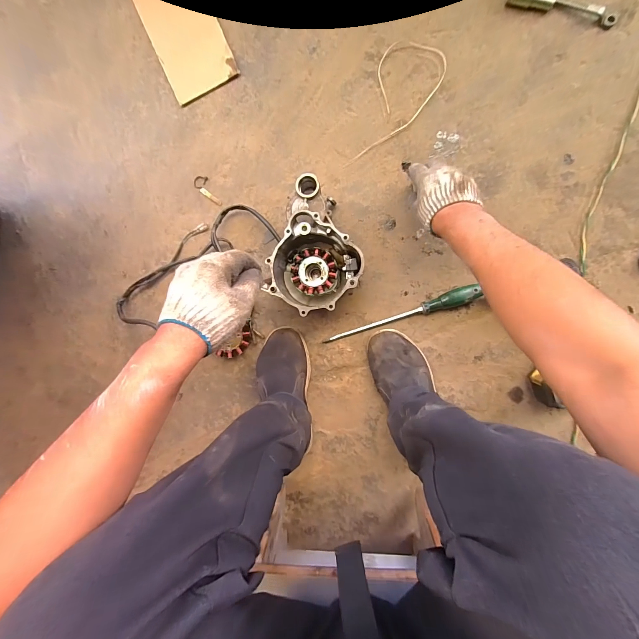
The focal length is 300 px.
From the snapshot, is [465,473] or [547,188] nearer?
[465,473]

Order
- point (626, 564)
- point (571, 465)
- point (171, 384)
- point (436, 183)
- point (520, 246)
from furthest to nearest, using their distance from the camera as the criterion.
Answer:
point (436, 183) > point (520, 246) > point (171, 384) > point (571, 465) > point (626, 564)

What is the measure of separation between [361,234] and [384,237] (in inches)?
1.74

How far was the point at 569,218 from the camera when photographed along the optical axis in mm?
557

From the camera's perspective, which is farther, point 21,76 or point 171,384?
point 21,76

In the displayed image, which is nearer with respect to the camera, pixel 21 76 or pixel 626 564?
pixel 626 564

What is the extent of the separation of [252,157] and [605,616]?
692 mm

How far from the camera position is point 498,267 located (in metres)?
0.350

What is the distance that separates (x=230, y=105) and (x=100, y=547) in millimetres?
694

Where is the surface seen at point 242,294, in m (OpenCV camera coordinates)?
(-0.082, -0.027, 0.320)

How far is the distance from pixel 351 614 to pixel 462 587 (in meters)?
0.184

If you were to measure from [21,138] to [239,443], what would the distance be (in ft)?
2.643

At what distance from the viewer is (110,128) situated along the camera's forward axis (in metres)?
0.614

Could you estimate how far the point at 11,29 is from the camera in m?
0.637

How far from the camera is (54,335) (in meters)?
0.649

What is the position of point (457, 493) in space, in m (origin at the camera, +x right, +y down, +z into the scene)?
(0.109, 0.137, 0.235)

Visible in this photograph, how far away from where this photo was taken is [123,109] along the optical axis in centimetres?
61.1

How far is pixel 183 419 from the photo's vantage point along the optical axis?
2.094 ft

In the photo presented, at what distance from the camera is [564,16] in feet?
1.735

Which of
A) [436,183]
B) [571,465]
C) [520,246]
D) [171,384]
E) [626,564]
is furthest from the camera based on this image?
[436,183]

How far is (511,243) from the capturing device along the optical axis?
0.356 metres

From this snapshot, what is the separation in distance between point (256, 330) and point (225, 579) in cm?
43.4

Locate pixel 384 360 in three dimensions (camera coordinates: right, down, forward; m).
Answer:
(0.121, 0.077, 0.553)
